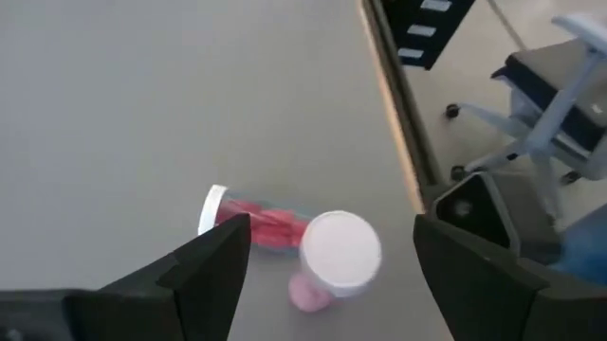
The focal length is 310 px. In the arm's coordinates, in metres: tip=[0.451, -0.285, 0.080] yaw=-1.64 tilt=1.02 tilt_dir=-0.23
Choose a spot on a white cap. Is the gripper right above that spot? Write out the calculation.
White cap: at (338, 254)
Spot straight below the gripper: (334, 226)
Offset right in the image ~ 0.000 m
Offset up in the image ~ -0.012 m
Image right, in the arm's axes = (cos(yaw), sin(yaw)) = (cos(-1.64), sin(-1.64)) = (-0.069, -0.998)
Image up, in the arm's axes = (-sin(yaw), cos(yaw)) = (0.998, -0.069)
Move = offset right * image right + offset up * image up = 0.000 * (-0.069, -0.998) + (-0.012) * (0.998, -0.069) = (-0.012, 0.001) m
New position = tip + move = (0.451, -0.285) + (-0.012, 0.001) = (0.439, -0.284) m
Distance to move = sqrt((-0.012)**2 + 0.001**2) = 0.012 m
Lined up (within 0.02 m)? 0.012 < 0.02, so yes
